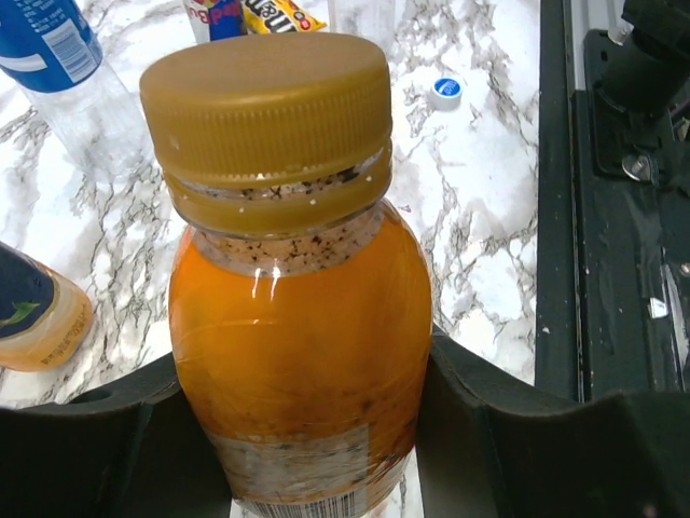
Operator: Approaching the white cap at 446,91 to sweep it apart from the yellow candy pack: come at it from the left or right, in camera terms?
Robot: left
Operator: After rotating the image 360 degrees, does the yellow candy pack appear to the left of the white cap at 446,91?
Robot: yes
